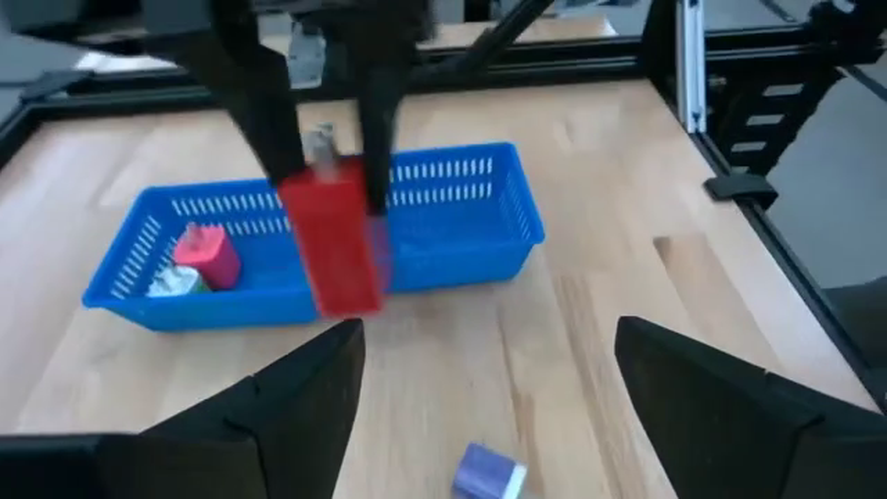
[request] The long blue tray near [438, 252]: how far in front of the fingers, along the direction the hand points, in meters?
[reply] Close to 0.187 meters.
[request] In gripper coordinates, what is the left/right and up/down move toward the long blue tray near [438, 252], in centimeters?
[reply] Move the gripper 1.7 centimeters left and 4.7 centimeters down.
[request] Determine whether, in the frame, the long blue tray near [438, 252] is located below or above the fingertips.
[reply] In the frame, the long blue tray near [438, 252] is above the fingertips.
